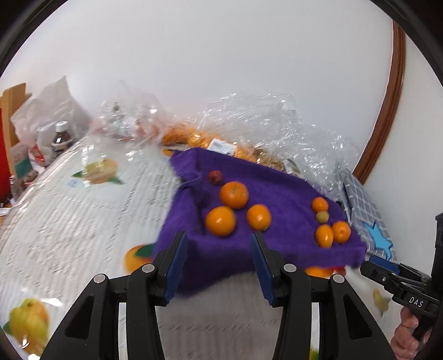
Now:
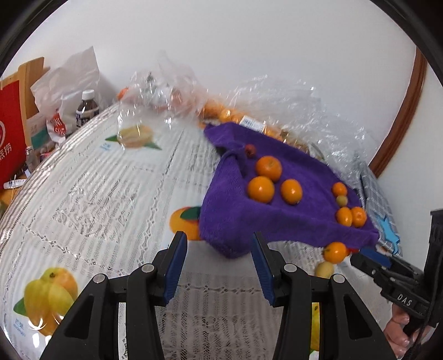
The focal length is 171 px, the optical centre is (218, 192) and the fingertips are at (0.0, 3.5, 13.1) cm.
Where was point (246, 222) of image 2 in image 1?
[203, 259]
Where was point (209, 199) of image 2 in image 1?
[161, 237]
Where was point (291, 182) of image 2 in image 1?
[257, 208]
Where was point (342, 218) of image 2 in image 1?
[321, 237]
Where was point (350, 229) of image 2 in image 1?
[329, 250]
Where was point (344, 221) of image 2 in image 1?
[323, 240]
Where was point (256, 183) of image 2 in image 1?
[214, 215]
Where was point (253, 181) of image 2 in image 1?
[212, 213]
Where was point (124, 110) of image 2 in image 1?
[89, 144]
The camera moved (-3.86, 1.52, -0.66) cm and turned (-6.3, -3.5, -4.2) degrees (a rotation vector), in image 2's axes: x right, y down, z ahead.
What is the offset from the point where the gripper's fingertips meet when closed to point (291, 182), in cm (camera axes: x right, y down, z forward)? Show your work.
Same point in image 1: (257, 208)
Lens distortion: too large to triangulate
Estimated depth ≈ 22.7 cm
Right of the camera ≈ 10.3 cm
Down from the camera ≈ -1.4 cm
Offset = (right, down, depth) − fingertips = (10.3, -1.4, 22.7) − (0.0, 3.5, 13.1) = (10.3, -4.9, 9.6) cm
Would the fingertips close on that exact spot? no
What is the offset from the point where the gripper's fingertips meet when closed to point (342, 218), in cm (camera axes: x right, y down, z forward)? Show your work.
Same point in image 1: (321, 237)
Lens distortion: too large to triangulate
Estimated depth ≈ 23.6 cm
Right of the camera ≈ 21.4 cm
Down from the camera ≈ 4.6 cm
Offset = (right, down, depth) − fingertips = (21.4, 4.6, 23.6) − (0.0, 3.5, 13.1) = (21.4, 1.1, 10.5) cm
Would the fingertips close on that exact spot? no
